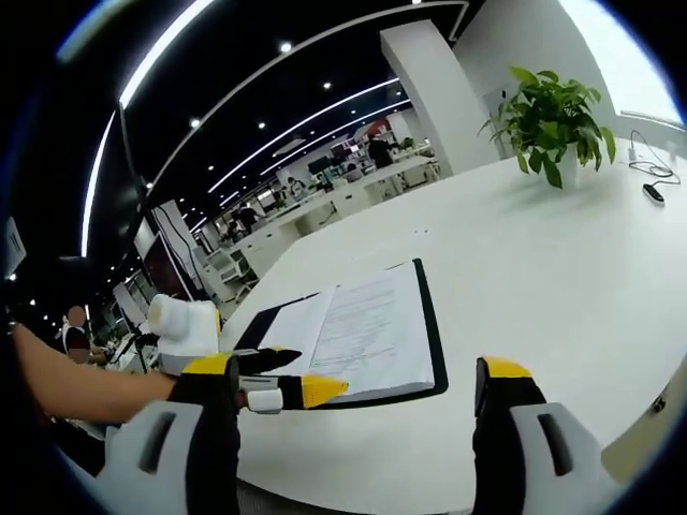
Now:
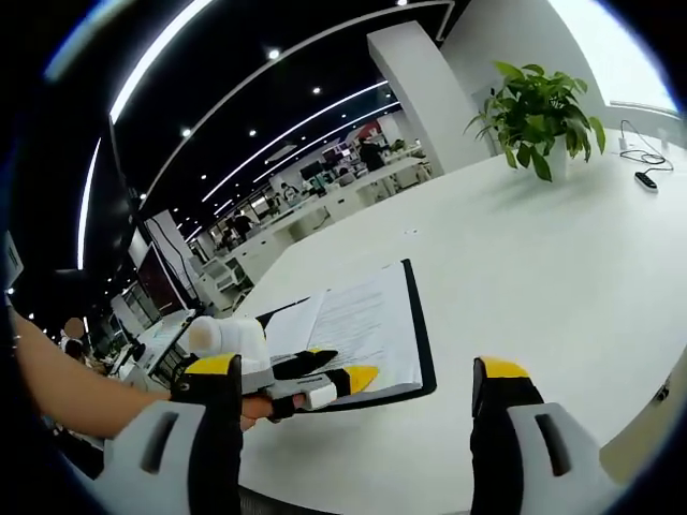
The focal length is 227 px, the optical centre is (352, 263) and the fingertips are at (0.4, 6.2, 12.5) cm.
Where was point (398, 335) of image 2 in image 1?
[410, 333]
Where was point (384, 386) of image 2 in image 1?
[395, 385]
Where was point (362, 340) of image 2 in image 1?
[373, 337]
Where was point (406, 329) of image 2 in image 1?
[418, 328]
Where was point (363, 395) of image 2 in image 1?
[372, 393]
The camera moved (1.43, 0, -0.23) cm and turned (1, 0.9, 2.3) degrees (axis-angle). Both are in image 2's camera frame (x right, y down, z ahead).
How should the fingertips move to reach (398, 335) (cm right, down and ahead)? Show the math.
Match in image 1: (410, 333)
Lens distortion: too large to triangulate
Estimated depth ≈ 29.3 cm
Right of the camera ≈ 6.3 cm
Down from the camera ≈ 9.8 cm
From the fingertips = (right, down, depth) − fingertips = (6.3, 9.8, 29.3) − (0.4, 6.2, 12.5) = (5.9, 3.6, 16.8) cm
Between the fingers? no
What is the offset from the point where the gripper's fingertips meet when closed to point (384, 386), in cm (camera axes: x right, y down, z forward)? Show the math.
Match in image 1: (395, 385)
Lens distortion: too large to triangulate
Estimated depth ≈ 22.8 cm
Right of the camera ≈ 3.6 cm
Down from the camera ≈ 14.0 cm
From the fingertips = (right, down, depth) − fingertips = (3.6, 14.0, 22.8) − (0.4, 6.2, 12.5) = (3.2, 7.8, 10.3) cm
Between the fingers? no
